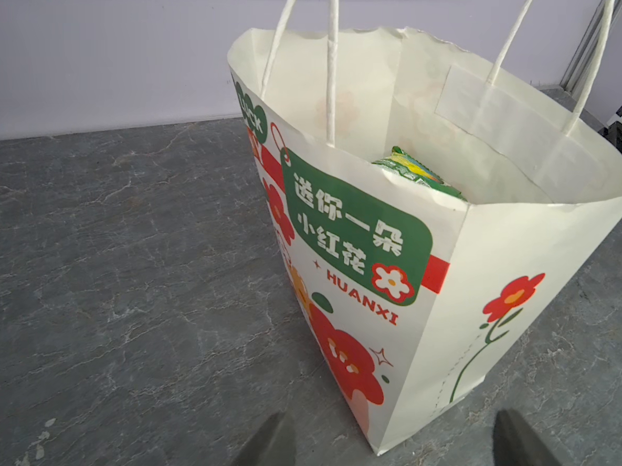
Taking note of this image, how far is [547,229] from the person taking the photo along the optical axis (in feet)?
0.47

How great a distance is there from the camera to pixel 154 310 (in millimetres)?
428

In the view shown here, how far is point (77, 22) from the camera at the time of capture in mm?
550

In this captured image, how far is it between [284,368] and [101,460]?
15.8cm

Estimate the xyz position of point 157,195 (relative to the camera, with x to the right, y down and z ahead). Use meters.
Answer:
(-0.199, -0.048, 0.537)

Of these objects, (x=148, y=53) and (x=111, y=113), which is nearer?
(x=148, y=53)

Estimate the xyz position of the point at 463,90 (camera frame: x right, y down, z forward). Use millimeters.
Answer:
(117, -102, 252)

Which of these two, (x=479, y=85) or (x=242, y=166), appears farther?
(x=242, y=166)

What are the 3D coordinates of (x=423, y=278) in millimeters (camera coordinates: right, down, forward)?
(56, 21, 167)

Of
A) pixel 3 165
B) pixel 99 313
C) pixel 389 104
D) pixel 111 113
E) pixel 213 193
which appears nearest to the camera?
pixel 389 104

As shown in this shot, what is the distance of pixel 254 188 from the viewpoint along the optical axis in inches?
21.30

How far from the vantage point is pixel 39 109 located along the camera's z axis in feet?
2.03

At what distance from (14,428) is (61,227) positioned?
218 mm

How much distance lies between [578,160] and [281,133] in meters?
0.18

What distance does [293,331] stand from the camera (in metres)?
0.40

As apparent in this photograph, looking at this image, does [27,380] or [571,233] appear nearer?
[571,233]

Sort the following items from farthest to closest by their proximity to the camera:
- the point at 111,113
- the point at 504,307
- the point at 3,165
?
the point at 111,113, the point at 3,165, the point at 504,307

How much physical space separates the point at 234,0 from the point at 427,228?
1.775ft

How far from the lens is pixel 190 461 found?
0.34 metres

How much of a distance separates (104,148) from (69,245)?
172 millimetres

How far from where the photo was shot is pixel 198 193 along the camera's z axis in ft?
1.76

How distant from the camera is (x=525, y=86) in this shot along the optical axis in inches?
8.54

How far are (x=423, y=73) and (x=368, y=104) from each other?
52 millimetres
